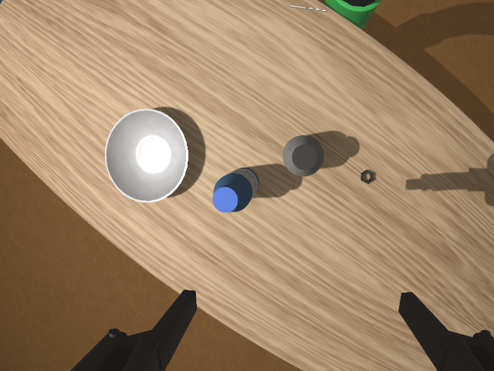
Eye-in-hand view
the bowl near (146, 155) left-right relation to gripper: left
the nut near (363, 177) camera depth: 504 mm
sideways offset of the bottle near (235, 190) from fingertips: left: 64 mm
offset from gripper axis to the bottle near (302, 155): right: 14 mm; up: 68 mm
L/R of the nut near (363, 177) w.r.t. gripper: right
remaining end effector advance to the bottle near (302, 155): 235 mm
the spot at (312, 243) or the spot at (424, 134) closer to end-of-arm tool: the spot at (312, 243)
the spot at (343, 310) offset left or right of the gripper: right: 100 mm
